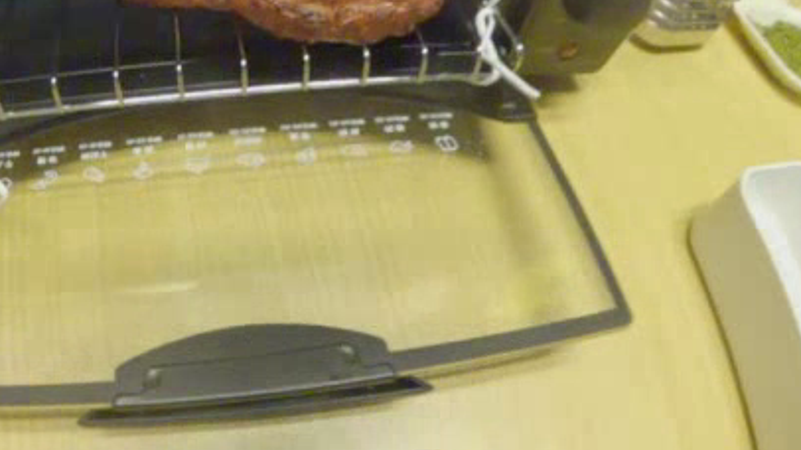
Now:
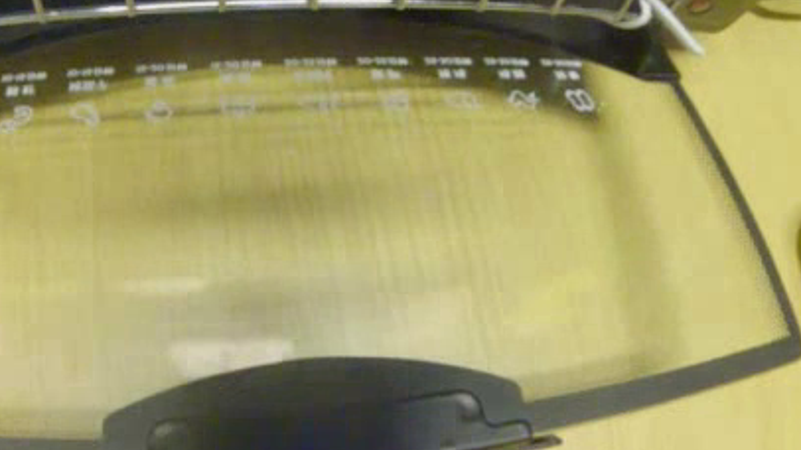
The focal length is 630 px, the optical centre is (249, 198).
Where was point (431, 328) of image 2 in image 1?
[352, 313]
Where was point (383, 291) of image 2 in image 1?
[315, 291]
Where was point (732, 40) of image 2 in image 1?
[618, 74]
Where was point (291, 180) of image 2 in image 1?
[243, 216]
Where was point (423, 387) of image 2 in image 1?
[319, 341]
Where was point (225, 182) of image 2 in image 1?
[196, 220]
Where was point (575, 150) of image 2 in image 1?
[467, 180]
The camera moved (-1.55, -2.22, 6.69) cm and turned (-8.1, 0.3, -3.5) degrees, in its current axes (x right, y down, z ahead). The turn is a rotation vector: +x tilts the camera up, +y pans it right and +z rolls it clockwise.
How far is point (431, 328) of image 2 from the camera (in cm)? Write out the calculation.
Match in image 1: (352, 313)
Lens distortion: too large to triangulate
Depth ≈ 17.0 cm
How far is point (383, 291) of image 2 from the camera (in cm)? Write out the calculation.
Match in image 1: (315, 291)
Lens distortion: too large to triangulate
Depth ≈ 17.5 cm
